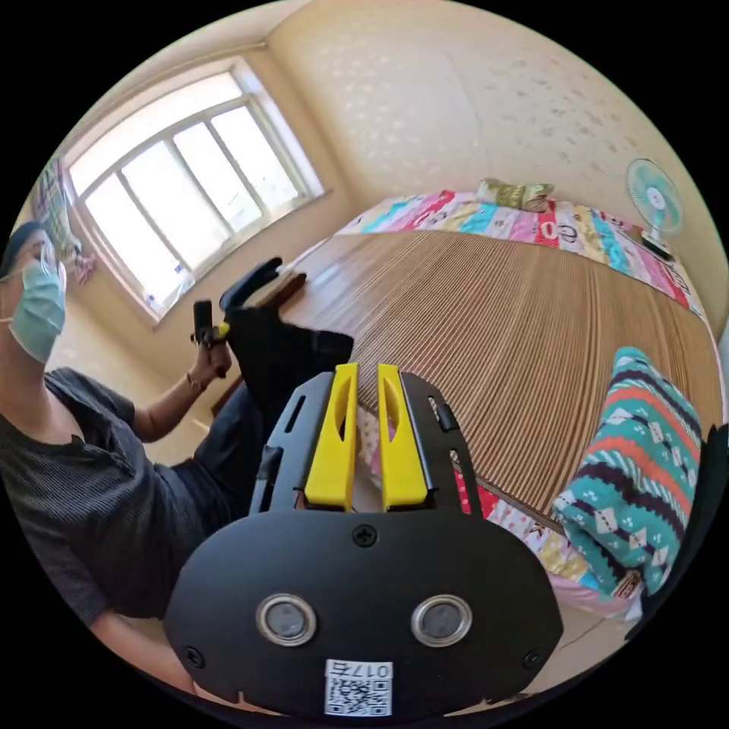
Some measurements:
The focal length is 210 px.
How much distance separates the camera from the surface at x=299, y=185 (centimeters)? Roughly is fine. around 156 centimeters
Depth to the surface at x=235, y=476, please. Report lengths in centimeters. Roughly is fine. around 48 centimeters
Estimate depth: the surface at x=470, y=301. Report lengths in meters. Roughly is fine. around 0.54 meters
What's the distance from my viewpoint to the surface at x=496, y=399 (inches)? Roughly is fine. around 15 inches
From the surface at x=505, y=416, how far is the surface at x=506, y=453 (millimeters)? around 73 millimeters
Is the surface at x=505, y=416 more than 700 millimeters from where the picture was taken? no
